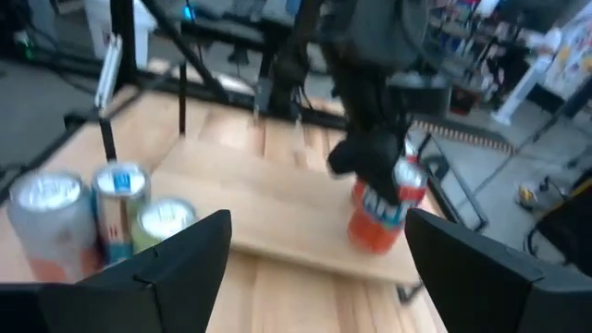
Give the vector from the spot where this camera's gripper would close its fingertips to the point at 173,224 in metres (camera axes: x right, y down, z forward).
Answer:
(-0.125, 0.034, 0.176)

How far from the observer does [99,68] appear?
2.209 ft

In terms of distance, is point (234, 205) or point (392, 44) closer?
point (392, 44)

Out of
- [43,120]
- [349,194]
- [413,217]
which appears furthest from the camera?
[43,120]

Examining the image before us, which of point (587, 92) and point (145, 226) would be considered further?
point (587, 92)

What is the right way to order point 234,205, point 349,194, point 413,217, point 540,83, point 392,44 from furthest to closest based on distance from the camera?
point 540,83, point 349,194, point 234,205, point 392,44, point 413,217

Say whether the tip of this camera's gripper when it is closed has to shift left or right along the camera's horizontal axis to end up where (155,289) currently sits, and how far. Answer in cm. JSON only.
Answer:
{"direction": "left", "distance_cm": 3.8}

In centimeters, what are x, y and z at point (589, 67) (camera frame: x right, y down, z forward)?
(390.6, -134.5, 394.1)

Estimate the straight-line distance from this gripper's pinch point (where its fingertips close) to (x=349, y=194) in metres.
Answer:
0.414

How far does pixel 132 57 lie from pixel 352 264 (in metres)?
0.628

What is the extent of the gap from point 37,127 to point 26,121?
0.257 ft

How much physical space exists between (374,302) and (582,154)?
434.7cm

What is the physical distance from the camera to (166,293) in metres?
0.063

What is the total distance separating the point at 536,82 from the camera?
3933 millimetres

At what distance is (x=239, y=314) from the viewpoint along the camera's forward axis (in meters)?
0.352

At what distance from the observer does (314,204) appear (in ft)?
1.546

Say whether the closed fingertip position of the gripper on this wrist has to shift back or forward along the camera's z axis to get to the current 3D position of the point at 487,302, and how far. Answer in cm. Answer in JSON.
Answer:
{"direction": "back", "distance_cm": 4.2}

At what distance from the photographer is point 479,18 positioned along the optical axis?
3837mm

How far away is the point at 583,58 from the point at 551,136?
45.03 inches

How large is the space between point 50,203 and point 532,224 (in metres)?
2.793

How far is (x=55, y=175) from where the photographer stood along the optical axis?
288 mm

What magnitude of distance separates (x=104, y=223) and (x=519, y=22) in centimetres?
470.5

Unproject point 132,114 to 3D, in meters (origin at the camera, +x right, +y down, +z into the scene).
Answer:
(-0.327, -0.111, 0.607)

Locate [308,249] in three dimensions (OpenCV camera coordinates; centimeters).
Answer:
(2.0, 10.7, 40.1)

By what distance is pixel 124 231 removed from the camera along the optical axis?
308mm

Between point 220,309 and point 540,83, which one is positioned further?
point 540,83

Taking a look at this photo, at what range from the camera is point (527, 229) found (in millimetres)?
2128
